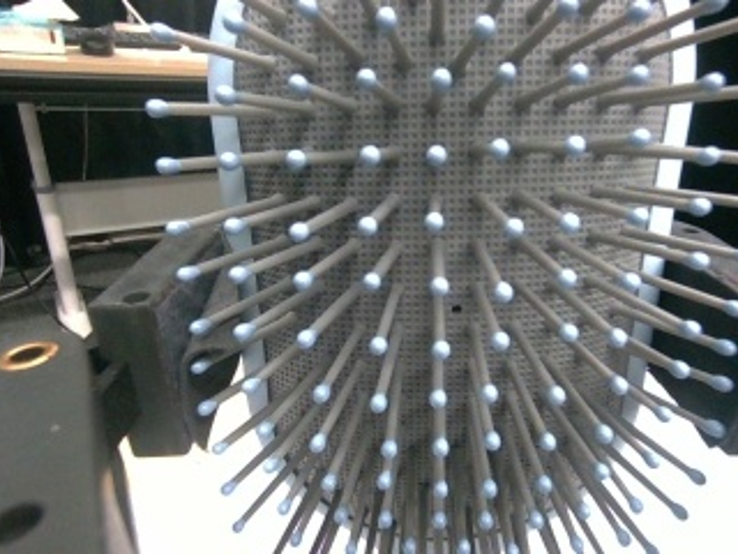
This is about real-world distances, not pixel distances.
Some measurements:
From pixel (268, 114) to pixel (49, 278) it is 180 cm.
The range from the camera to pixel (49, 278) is 161 cm.
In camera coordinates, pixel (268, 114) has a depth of 8 cm.
